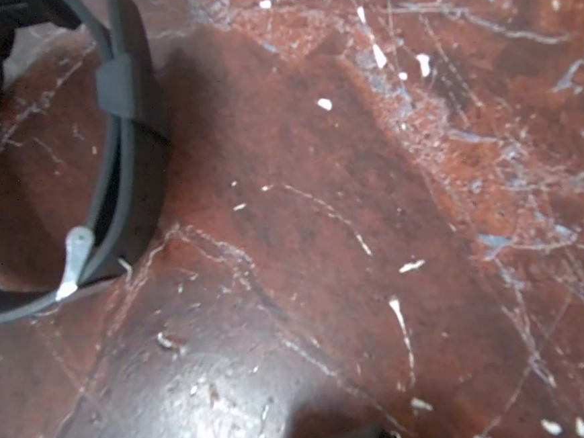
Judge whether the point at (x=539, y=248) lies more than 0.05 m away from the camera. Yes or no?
Yes.

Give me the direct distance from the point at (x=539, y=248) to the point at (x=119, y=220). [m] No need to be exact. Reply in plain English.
The distance is about 0.09 m.

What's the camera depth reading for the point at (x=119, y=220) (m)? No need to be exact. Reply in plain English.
I'd estimate 0.10 m.

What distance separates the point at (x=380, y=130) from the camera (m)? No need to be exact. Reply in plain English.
0.11 m.

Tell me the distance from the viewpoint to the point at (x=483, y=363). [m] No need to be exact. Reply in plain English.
Its depth is about 0.10 m.

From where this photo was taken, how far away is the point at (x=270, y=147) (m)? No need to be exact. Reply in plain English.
Around 0.11 m.

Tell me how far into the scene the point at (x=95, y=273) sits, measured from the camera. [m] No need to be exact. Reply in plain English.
0.10 m or so.

